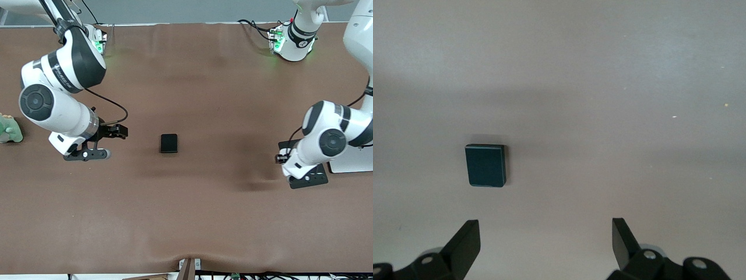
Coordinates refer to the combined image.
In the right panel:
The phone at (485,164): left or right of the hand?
Left for the phone at (485,164).
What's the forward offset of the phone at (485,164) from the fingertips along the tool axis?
264 mm in the pointing direction.
